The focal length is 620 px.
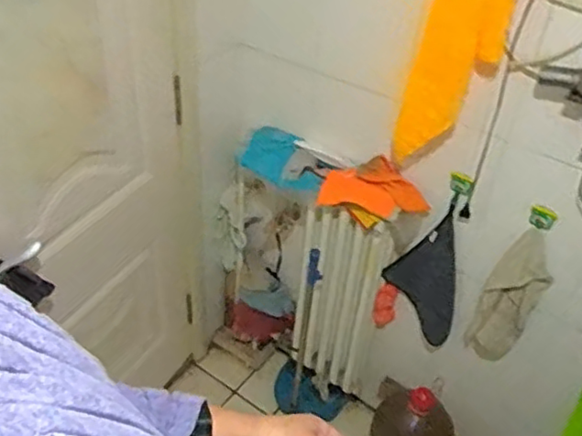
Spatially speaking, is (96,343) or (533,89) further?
(96,343)

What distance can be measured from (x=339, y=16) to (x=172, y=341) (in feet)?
3.698

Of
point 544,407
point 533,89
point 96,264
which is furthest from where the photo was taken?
point 544,407

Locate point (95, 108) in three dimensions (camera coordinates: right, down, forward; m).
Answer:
(-0.402, -0.226, 1.262)

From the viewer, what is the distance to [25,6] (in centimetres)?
103.9

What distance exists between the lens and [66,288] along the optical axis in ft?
4.741

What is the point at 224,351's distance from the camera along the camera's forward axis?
7.579 ft

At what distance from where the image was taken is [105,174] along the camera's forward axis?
1410 millimetres

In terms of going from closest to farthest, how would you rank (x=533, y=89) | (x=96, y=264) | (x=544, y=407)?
(x=533, y=89) < (x=96, y=264) < (x=544, y=407)

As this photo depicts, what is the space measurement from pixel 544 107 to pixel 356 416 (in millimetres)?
1172

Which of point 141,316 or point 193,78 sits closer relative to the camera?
point 193,78

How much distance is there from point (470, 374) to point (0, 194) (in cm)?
136.3

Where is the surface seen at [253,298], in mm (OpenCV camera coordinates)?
(-132, 280, 2169)

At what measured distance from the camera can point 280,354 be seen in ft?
7.269

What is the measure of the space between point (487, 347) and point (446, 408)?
0.323 metres

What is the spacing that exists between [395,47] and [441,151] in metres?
0.322

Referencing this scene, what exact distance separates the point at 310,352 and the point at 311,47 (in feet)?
3.120

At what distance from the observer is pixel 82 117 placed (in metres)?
1.250

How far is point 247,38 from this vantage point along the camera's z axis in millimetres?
1552

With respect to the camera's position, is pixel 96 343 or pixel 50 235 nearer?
pixel 50 235

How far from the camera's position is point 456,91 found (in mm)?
1310

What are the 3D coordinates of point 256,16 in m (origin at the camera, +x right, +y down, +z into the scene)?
(-0.086, -0.494, 1.519)

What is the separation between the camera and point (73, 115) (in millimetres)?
1233
